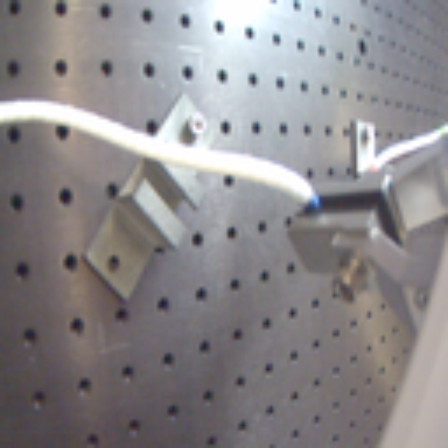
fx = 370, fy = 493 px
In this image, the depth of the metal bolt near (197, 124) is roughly 20.5 cm.
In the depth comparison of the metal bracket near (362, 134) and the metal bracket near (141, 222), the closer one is the metal bracket near (141, 222).
